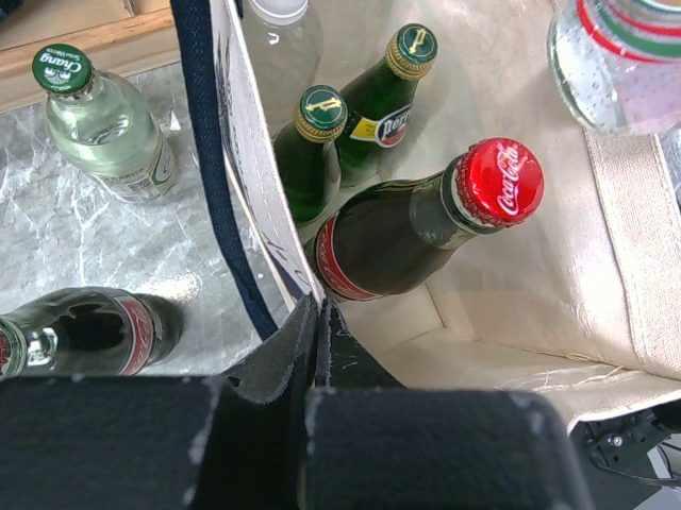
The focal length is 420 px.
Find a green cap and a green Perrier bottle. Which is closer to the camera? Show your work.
Green cap: at (62, 69), depth ≈ 20.9 cm
Green Perrier bottle: at (379, 96), depth ≈ 27.4 cm
Comparison: 20.9 < 27.4
Answer: green cap
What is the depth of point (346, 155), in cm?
33.0
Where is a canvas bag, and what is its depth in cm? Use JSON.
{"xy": [557, 307], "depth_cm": 25.3}
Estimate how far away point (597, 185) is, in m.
0.215
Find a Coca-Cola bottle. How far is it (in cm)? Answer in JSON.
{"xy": [398, 231], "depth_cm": 17.4}
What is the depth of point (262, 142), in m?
0.142
